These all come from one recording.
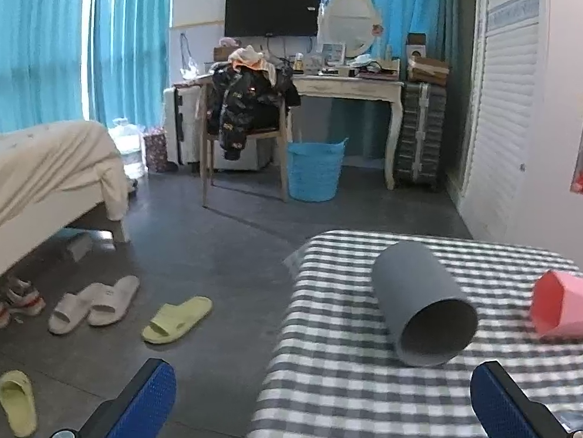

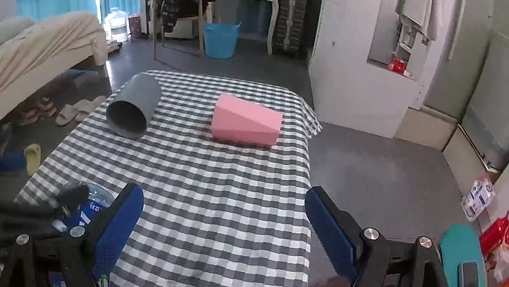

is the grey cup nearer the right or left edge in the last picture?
left

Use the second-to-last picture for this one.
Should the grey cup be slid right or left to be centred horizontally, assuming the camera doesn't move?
left

